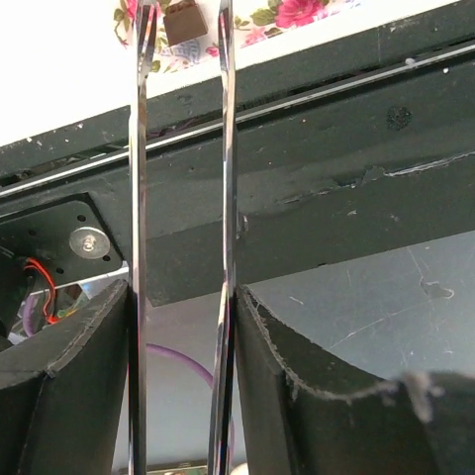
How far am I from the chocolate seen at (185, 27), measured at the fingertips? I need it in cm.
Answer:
approximately 14.0 cm
